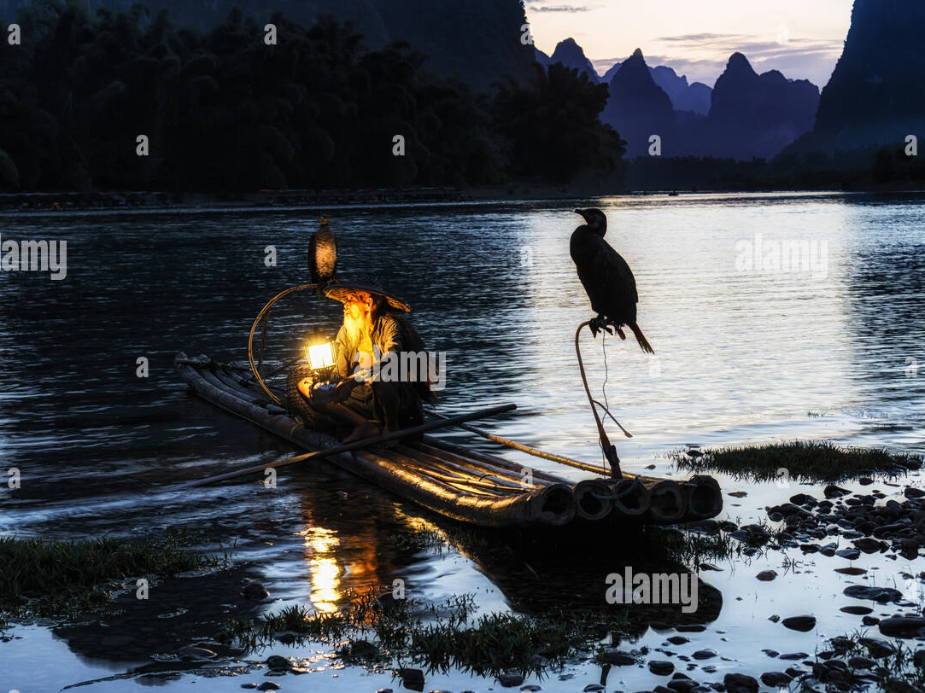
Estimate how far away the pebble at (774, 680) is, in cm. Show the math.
Opposite edges: (760, 678), (791, 678)
Actual span: about 18.5 cm
Apparent span = 791 - 760 = 31 px
Focal length: about 1220 px
Depth = focal length * actual span / apparent span = 1220 * 18.5 / 31 = 728.1 cm
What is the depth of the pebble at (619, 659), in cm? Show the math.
Opposite edges: (601, 656), (637, 661)
Actual span: about 22.9 cm
Apparent span = sqrt((637 - 601)^2 + (661 - 656)^2) = 36 px
Depth = focal length * actual span / apparent span = 1220 * 22.9 / 36 = 776.1 cm
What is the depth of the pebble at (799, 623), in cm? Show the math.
Opposite edges: (781, 623), (816, 623)
Actual span: about 23.3 cm
Apparent span = 816 - 781 = 35 px
Depth = focal length * actual span / apparent span = 1220 * 23.3 / 35 = 812.2 cm
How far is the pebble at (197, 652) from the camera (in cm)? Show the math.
Opposite edges: (177, 653), (216, 654)
Actual span: about 25.8 cm
Apparent span = sqrt((216 - 177)^2 + (654 - 653)^2) = 39 px
Depth = focal length * actual span / apparent span = 1220 * 25.8 / 39 = 807.1 cm
